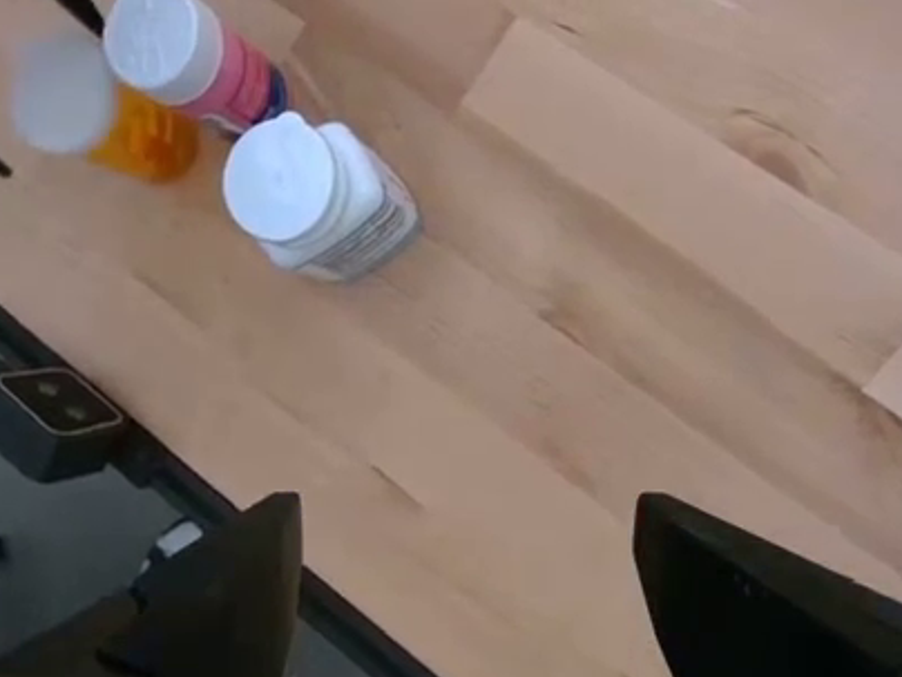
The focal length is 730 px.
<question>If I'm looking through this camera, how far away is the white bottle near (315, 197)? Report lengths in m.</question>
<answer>Around 0.229 m.</answer>
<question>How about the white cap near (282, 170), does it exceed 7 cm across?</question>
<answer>nope</answer>
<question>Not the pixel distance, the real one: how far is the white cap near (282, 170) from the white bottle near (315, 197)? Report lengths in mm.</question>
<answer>I'd say 14 mm.</answer>
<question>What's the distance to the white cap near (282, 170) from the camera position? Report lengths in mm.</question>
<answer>231 mm, roughly.</answer>
